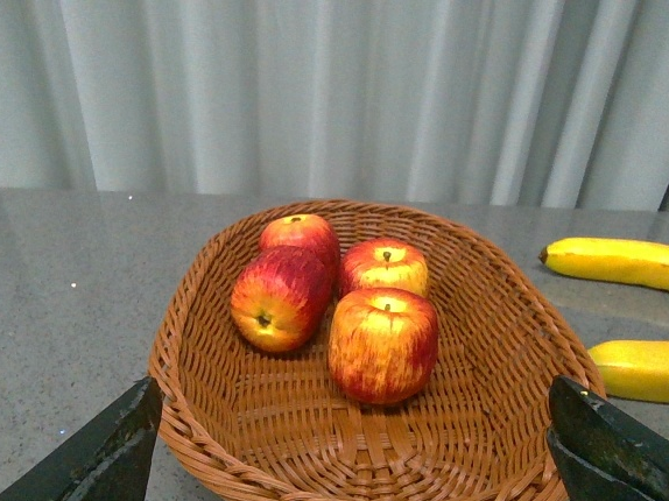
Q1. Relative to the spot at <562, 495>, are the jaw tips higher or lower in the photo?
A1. Higher.

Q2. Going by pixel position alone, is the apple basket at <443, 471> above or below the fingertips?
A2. Below.

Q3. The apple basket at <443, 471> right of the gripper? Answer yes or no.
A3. Yes.

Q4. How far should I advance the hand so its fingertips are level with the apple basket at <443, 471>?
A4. 86 millimeters.

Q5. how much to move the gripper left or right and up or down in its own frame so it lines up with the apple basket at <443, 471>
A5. 65 millimeters to the right and 138 millimeters down.

